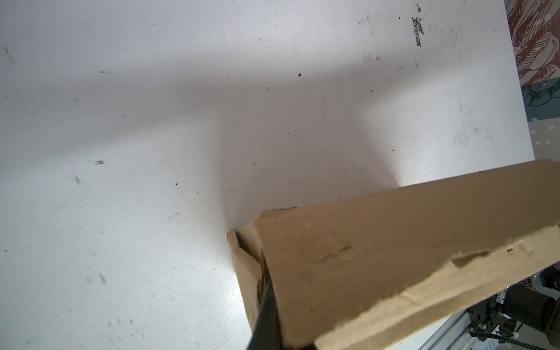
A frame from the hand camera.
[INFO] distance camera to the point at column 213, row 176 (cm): 23
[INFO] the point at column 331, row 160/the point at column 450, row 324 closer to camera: point at column 331, row 160
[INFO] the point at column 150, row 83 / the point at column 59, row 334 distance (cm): 25
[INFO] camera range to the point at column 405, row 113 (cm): 33
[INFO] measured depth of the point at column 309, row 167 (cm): 27
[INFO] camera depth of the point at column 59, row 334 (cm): 19
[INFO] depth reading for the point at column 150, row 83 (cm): 21
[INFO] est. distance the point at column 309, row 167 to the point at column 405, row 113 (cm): 20
